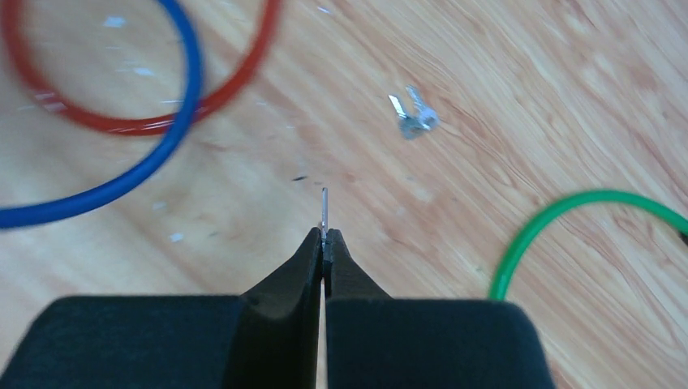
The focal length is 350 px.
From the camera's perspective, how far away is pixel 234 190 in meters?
0.266

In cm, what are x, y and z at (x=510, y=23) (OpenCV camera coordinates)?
(16.5, -16.5, 33.6)

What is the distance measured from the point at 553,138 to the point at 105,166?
1.275 feet

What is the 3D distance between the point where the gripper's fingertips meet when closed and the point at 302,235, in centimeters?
13.0

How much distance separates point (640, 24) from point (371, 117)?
1.083 ft

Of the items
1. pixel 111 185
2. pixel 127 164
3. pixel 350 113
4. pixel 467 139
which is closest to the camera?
pixel 111 185

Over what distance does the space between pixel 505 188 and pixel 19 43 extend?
395 mm

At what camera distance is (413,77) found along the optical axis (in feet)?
1.011

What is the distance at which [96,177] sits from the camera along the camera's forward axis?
24.5 cm

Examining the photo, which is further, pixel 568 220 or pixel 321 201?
pixel 568 220

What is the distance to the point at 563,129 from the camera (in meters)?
0.342

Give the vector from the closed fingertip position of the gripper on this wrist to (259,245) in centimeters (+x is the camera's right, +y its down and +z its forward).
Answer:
(-5.7, 2.1, 11.9)

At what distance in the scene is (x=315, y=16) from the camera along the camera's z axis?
0.954 feet

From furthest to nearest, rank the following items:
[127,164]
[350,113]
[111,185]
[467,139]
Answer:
[467,139] → [350,113] → [127,164] → [111,185]

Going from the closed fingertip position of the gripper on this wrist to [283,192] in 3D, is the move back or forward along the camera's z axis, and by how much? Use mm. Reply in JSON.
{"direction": "forward", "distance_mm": 126}

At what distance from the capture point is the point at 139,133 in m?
0.251

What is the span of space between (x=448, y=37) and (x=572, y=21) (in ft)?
0.482

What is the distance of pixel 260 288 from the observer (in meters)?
0.086

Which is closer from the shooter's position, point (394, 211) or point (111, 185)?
point (111, 185)

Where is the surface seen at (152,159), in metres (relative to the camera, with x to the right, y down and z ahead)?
(-0.126, -0.022, 0.232)

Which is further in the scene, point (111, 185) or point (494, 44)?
point (494, 44)

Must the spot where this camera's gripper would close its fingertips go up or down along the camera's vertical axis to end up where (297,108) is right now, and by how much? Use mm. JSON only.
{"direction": "up", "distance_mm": 88}

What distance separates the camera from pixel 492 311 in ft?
0.109

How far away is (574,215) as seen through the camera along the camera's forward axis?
338 millimetres

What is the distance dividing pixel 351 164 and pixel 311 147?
0.036 meters

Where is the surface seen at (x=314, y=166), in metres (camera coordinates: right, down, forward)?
(-0.021, -0.021, 0.282)

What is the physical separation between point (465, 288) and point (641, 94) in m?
0.290
